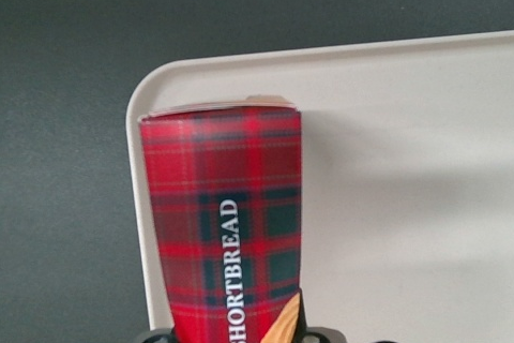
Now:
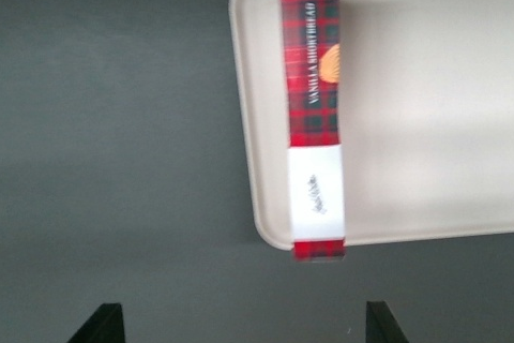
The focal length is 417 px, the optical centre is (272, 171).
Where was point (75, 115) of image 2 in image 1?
out of view
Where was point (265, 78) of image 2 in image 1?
hidden
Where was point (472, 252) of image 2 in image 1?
out of view
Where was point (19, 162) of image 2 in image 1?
out of view
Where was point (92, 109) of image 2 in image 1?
out of view
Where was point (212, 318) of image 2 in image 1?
out of view
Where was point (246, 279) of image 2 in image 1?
out of view
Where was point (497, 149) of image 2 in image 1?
out of view
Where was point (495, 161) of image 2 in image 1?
out of view
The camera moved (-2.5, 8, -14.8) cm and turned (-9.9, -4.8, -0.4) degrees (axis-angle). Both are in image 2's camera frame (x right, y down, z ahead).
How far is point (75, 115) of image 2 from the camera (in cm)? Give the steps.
In image 1: out of view, so can't triangulate
Depth: about 41.2 cm
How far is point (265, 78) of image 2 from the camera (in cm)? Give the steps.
In image 1: hidden, so can't triangulate
Depth: about 39.5 cm
